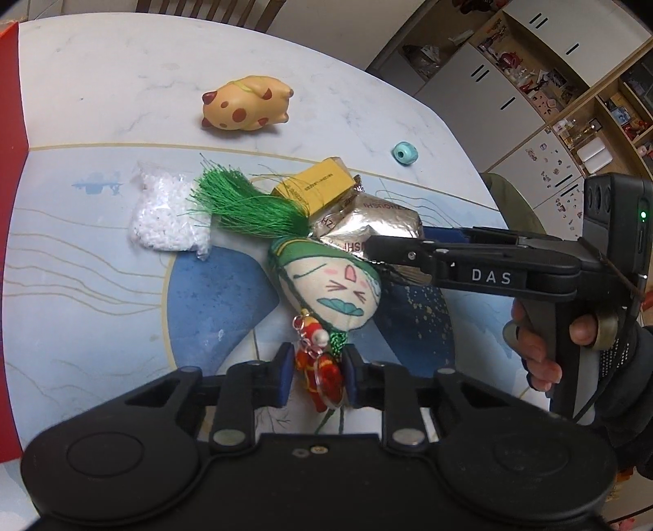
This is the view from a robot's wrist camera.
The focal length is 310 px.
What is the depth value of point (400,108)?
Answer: 453mm
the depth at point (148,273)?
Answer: 153mm
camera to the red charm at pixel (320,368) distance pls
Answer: 143mm
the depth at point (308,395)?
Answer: 171mm
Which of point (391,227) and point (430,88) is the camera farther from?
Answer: Point (430,88)
